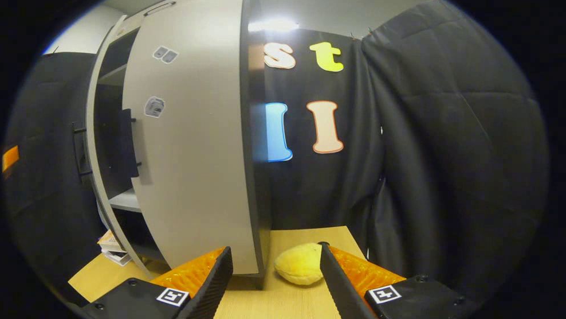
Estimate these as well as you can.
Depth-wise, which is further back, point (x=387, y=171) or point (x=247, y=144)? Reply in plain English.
Of point (x=387, y=171) and point (x=247, y=144), the camera is farther from point (x=387, y=171).
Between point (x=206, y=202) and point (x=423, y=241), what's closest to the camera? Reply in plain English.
Of point (x=206, y=202) and point (x=423, y=241), the one in front from the camera's view is point (x=206, y=202).
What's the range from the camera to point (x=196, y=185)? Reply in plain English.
From where the picture was taken, point (x=196, y=185) is about 321 mm away.
